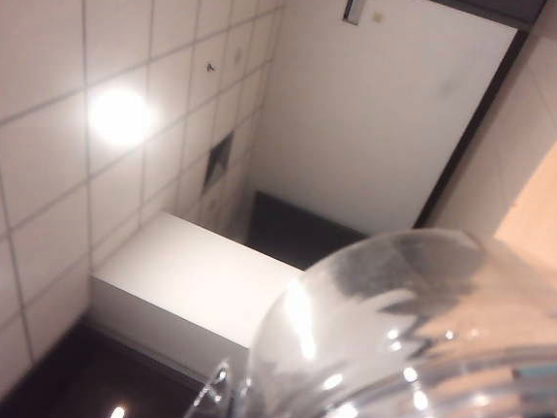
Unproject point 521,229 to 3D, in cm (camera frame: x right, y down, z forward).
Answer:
(30.1, 2.5, 55.1)

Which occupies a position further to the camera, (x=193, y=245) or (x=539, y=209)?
(x=193, y=245)

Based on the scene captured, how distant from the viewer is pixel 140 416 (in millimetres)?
3603

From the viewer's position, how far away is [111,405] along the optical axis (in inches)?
141.26

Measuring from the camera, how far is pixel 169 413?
3683mm

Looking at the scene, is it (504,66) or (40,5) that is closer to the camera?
(40,5)

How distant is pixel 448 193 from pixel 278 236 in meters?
2.31

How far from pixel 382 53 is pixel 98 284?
12.190ft

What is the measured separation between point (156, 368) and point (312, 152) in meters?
3.02

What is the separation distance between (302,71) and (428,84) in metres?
1.39

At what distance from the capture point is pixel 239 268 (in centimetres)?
371.0

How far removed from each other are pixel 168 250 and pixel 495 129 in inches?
130.24

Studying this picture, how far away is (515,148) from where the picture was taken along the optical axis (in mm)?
3495

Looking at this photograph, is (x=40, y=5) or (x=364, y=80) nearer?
(x=40, y=5)

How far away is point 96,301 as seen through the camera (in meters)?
3.37

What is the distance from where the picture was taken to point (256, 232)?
631.7 centimetres

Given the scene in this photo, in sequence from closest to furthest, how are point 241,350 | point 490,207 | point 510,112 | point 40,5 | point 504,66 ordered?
1. point 40,5
2. point 241,350
3. point 490,207
4. point 510,112
5. point 504,66

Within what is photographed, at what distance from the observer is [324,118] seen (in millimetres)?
5228

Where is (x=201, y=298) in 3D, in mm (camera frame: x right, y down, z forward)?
(-588, 685, 3377)

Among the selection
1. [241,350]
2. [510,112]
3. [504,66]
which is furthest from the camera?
[504,66]

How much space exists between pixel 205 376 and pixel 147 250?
1.11m

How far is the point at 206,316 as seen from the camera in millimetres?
3283

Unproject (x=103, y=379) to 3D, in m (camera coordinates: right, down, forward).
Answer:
(-1.466, 1.426, 3.694)
